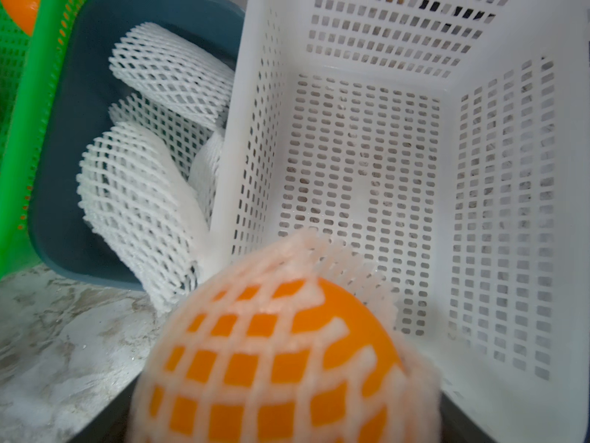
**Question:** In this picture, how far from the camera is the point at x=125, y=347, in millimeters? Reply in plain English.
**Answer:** The camera's distance to the point at x=125, y=347 comes out to 241 millimeters.

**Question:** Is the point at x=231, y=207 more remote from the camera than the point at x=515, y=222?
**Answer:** No.

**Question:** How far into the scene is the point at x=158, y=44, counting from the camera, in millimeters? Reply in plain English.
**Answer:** The distance from the camera to the point at x=158, y=44 is 201 millimeters.

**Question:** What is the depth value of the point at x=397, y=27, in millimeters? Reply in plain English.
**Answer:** The point at x=397, y=27 is at a depth of 247 millimeters.

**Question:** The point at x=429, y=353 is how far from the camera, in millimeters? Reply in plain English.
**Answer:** Looking through the camera, the point at x=429, y=353 is about 270 millimeters away.

